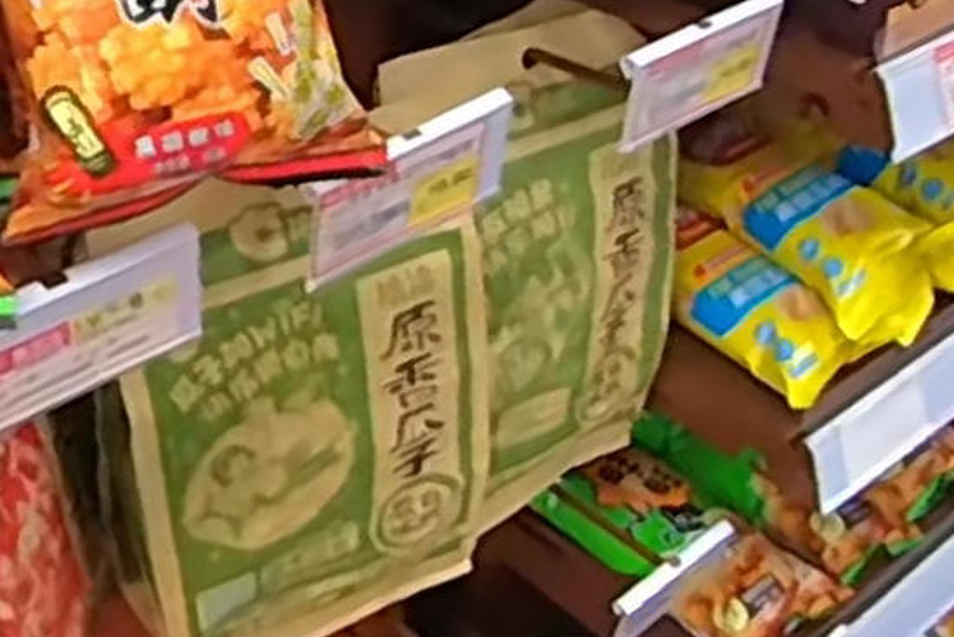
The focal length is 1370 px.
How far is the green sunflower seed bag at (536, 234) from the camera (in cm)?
64.1
